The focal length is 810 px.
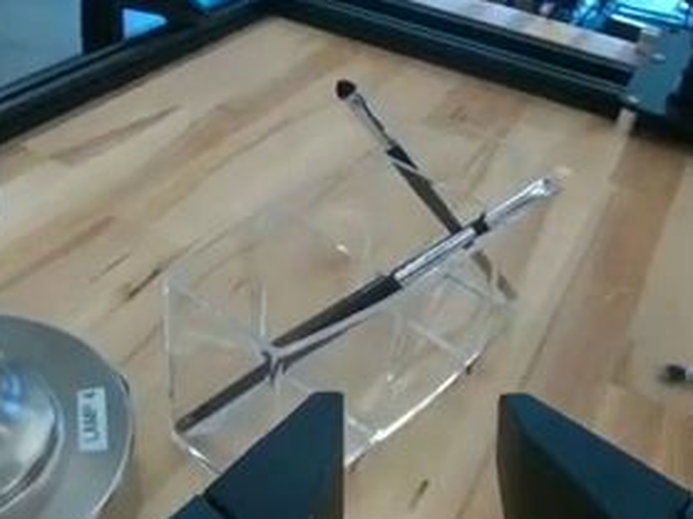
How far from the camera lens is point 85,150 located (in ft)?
1.574

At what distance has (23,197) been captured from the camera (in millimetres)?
433

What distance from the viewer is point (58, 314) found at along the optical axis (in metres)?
0.360

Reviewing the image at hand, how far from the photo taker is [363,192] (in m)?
0.477

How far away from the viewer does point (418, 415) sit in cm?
33.5

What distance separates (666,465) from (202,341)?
20.5 cm

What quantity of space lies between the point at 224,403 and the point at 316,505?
0.771 feet

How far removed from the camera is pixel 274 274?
40.3 cm

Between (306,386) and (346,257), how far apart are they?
0.100 metres

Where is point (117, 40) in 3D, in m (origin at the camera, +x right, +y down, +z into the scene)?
(-0.176, -0.168, 0.628)

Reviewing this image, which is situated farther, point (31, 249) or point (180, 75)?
point (180, 75)

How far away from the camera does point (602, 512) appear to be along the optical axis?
0.235 ft

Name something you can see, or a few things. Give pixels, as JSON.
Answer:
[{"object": "clear tray", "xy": [348, 324]}]

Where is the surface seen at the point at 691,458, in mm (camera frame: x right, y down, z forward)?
(145, 83, 332)

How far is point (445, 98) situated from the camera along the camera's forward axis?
601mm

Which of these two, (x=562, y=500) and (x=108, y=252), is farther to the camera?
(x=108, y=252)

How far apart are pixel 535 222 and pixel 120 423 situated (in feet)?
0.938

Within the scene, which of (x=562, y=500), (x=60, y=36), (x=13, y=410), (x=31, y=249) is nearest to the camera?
(x=562, y=500)
